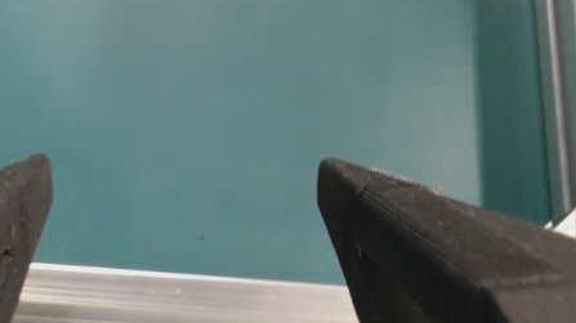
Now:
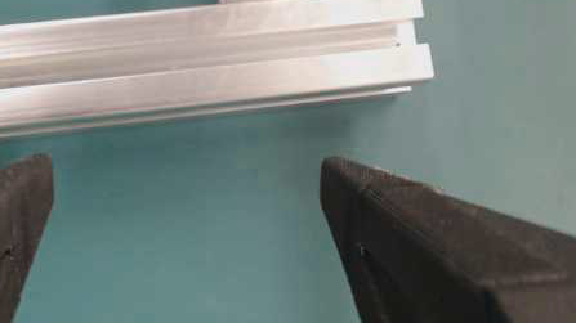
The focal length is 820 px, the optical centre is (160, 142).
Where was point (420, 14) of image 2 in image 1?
out of view
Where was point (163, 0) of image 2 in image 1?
hidden
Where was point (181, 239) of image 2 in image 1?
out of view
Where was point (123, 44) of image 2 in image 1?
hidden
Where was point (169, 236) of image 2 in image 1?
out of view
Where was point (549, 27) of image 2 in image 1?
out of view
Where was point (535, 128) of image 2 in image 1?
out of view
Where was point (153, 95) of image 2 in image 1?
out of view
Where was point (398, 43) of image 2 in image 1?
out of view
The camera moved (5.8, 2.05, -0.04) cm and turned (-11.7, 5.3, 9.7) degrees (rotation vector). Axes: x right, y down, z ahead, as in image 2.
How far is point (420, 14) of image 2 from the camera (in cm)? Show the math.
In image 1: out of view, so can't triangulate
Estimated depth ≈ 24.7 cm
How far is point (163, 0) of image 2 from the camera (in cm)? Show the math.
In image 1: hidden, so can't triangulate
Estimated depth ≈ 27.1 cm
